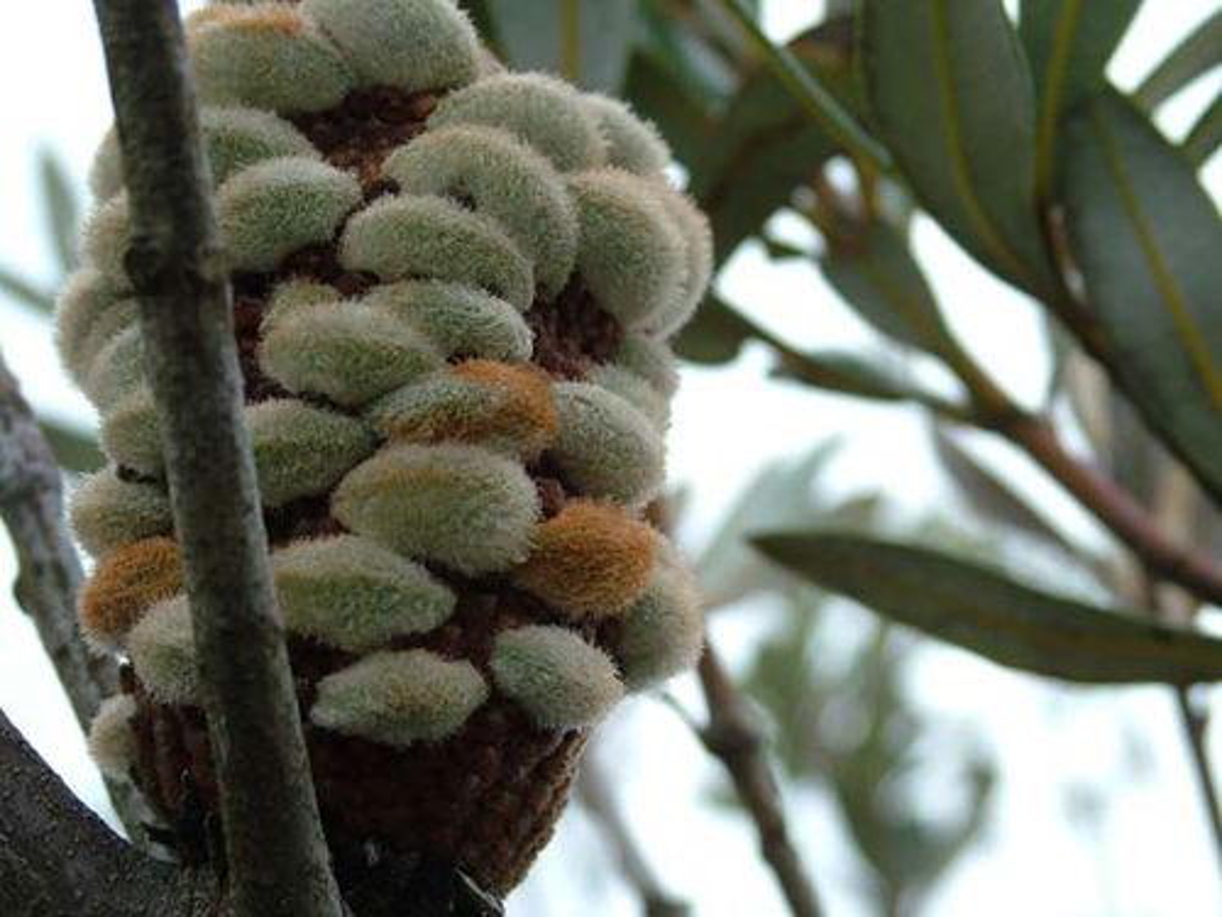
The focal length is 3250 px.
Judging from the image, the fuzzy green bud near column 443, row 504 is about 2.4 cm long.
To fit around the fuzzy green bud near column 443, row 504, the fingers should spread 1.4 cm.
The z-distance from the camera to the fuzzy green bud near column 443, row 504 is 39.3 cm.
